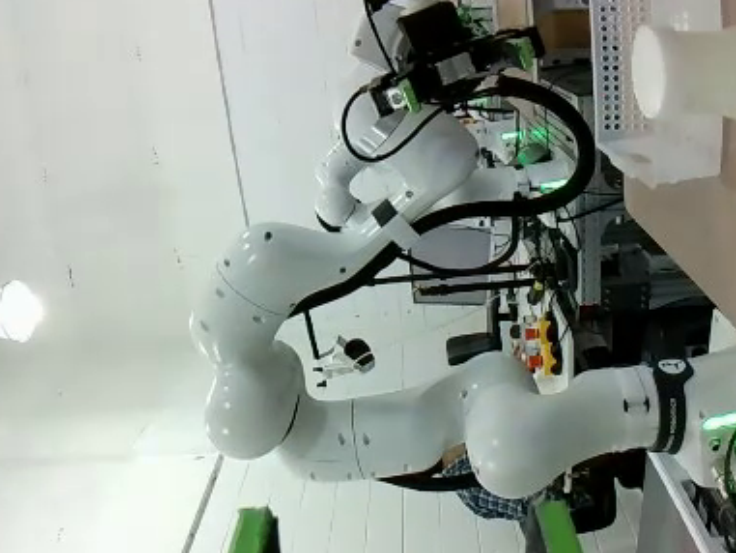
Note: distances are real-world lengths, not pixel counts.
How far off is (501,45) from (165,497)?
3.423m

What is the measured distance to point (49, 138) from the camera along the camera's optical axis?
14.800ft

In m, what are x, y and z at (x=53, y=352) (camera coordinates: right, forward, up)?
(-2.502, 5.145, -0.560)

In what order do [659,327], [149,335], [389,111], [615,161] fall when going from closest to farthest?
1. [389,111]
2. [615,161]
3. [659,327]
4. [149,335]

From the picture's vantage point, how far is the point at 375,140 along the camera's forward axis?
0.741 m

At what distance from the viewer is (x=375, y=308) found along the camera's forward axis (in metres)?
4.717

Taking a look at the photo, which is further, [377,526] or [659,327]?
[377,526]

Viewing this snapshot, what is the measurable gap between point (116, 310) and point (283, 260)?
4611mm

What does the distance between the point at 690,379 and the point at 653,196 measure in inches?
9.38

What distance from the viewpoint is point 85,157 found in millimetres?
4591

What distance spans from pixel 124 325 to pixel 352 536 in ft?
9.226

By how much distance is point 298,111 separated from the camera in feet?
15.062

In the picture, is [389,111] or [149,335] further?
[149,335]

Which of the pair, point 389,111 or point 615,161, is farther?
point 615,161

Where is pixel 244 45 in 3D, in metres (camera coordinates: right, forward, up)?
(-0.808, 4.400, 1.530)

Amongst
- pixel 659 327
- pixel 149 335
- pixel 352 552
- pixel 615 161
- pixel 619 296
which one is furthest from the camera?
pixel 149 335

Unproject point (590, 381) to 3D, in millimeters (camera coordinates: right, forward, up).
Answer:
(281, 845, -129)

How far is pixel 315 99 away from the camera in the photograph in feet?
14.997

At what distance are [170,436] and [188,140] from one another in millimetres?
1972

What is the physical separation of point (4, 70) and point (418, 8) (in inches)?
183.80

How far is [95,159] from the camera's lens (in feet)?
15.097

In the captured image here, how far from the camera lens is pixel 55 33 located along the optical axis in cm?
424.7

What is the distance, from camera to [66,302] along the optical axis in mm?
4990
